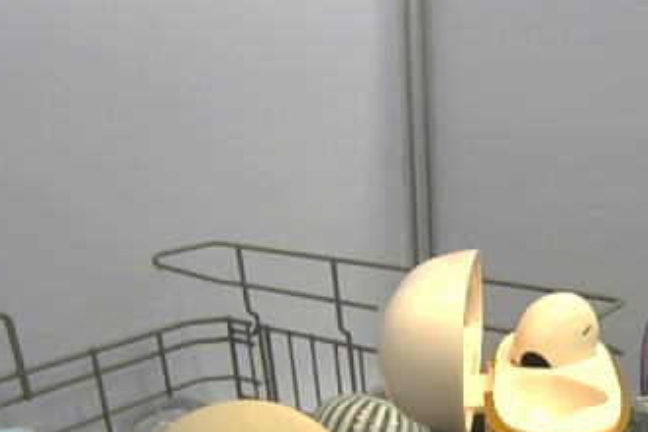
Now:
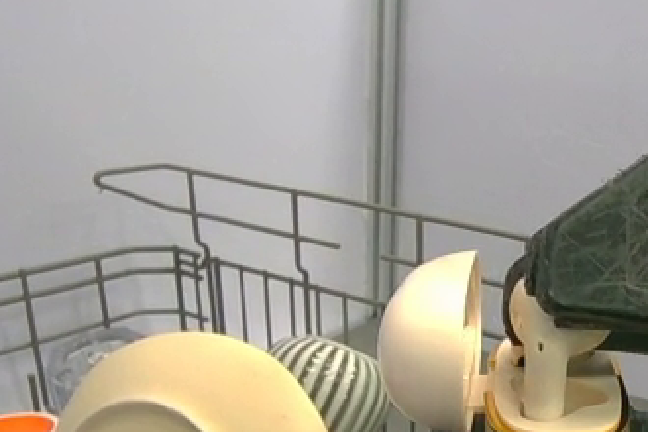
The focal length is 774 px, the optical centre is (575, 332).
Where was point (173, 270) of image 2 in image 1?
[228, 338]
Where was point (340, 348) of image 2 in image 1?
[382, 404]
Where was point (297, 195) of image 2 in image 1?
[336, 262]
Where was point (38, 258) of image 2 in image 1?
[106, 336]
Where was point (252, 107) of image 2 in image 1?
[293, 180]
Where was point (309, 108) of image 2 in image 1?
[346, 177]
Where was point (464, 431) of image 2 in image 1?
on the gripper
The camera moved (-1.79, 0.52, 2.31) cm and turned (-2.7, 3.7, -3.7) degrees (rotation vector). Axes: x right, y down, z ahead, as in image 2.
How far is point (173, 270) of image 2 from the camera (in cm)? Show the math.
In image 1: (228, 338)
Lens distortion: small
Without the rotation = (228, 338) rotated by (2.7, -3.7, 3.7) degrees = (167, 276)
Shift in x = 167 - 173 = -6 px, too small to triangulate
Depth by eye ≈ 69.6 cm
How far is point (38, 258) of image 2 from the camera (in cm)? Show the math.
In image 1: (106, 336)
Lens distortion: too large to triangulate
Depth by eye ≈ 62.0 cm
